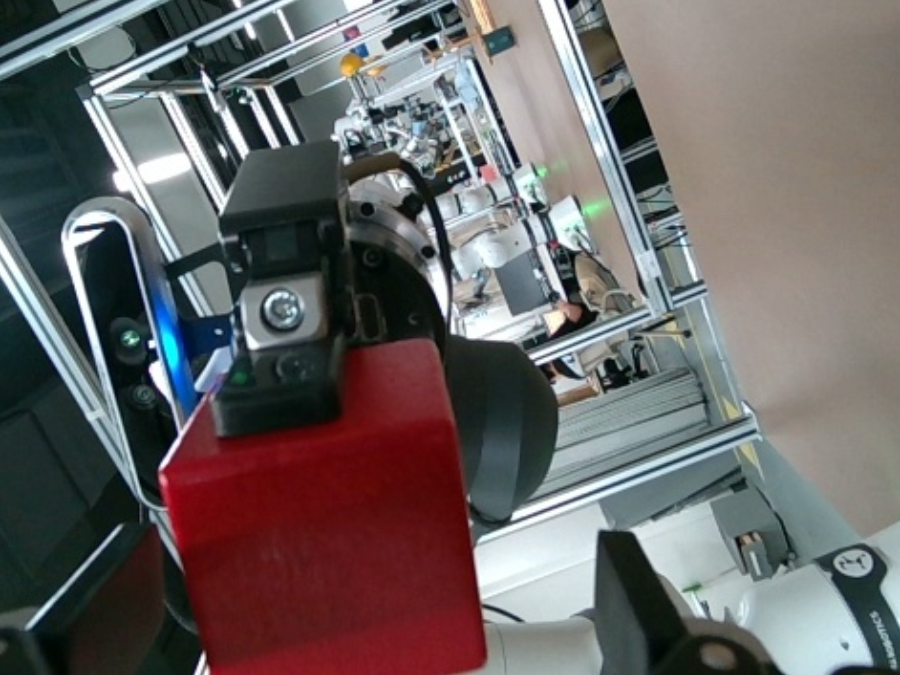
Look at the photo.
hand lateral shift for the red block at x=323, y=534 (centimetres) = left 1
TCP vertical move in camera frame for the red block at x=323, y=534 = up
